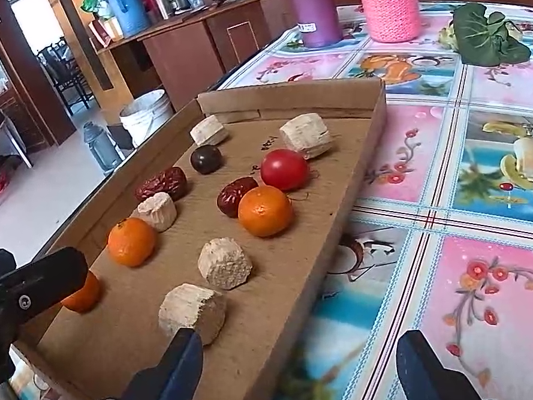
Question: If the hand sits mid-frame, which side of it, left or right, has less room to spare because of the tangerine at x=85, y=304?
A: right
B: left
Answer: B

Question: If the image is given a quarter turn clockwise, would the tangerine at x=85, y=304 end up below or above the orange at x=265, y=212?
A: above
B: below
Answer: A

